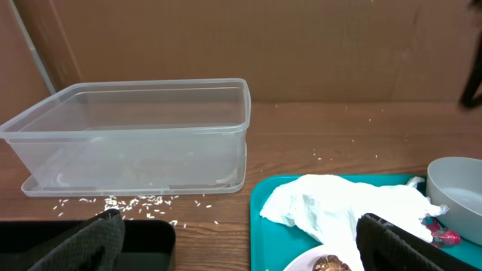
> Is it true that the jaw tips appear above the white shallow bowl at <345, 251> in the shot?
Yes.
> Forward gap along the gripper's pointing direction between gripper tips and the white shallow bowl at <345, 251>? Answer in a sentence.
Looking down the gripper's axis, the fingertips are behind the white shallow bowl at <345, 251> by 0.094 meters.
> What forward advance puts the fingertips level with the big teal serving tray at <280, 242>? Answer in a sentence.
Looking down the gripper's axis, the fingertips are behind the big teal serving tray by 0.119 meters.
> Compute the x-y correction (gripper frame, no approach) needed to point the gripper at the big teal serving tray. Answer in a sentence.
In the wrist camera view, aligning the jaws with the big teal serving tray takes a move of 0.043 meters right and 0.150 meters down.
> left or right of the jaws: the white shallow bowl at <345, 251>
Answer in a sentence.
From the hand's current position, the white shallow bowl at <345, 251> is to the right.
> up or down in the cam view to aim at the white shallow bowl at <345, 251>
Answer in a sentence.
Pointing the TCP at the white shallow bowl at <345, 251> means moving it in the image down.
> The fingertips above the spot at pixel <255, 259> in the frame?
Yes.
